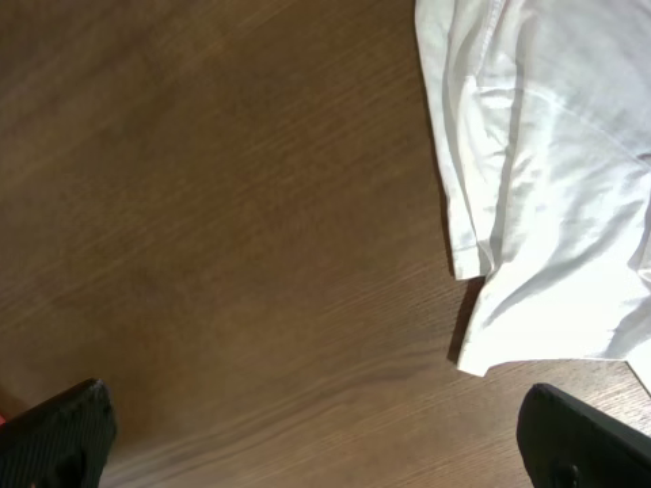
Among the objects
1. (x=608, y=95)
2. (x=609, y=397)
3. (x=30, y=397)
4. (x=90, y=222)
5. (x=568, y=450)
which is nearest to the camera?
(x=568, y=450)

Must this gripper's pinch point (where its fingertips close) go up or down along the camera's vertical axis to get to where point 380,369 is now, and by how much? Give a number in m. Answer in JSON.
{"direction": "down", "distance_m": 0.059}

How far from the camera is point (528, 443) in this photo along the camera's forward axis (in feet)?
0.31

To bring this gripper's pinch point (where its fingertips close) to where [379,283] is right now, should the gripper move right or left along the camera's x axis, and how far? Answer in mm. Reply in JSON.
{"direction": "right", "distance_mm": 41}

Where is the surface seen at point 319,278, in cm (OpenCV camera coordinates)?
(-0.5, 2.6, 32.6)

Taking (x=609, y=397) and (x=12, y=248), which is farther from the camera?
(x=12, y=248)

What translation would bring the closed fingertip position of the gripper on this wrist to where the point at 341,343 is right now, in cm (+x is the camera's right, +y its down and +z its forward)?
(1.4, 4.0, 23.5)

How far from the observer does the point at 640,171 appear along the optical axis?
0.933ft

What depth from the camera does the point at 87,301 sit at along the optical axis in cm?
34.9

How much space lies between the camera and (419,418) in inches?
12.99

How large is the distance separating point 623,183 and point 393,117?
15.5cm

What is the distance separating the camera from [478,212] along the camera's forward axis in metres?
0.30

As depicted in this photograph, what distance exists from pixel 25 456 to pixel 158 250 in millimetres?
286

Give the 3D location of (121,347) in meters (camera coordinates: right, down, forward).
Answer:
(-0.165, 0.084, 0.350)

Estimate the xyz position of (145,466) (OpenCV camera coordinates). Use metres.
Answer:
(-0.149, 0.185, 0.359)

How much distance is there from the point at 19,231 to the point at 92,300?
3.26 inches

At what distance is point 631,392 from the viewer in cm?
31.2

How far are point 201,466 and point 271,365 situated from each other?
0.11m

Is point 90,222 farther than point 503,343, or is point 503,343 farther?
point 90,222

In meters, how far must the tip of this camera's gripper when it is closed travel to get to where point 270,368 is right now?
0.25

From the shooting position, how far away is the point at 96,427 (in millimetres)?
88

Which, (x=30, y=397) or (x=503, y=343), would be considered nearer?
(x=503, y=343)

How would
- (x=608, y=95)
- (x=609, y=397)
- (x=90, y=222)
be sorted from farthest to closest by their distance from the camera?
(x=90, y=222) → (x=609, y=397) → (x=608, y=95)

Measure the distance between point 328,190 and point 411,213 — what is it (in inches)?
2.41

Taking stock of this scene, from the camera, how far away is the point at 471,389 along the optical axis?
0.32m

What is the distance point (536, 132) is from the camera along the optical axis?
0.29m

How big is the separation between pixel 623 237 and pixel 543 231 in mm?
49
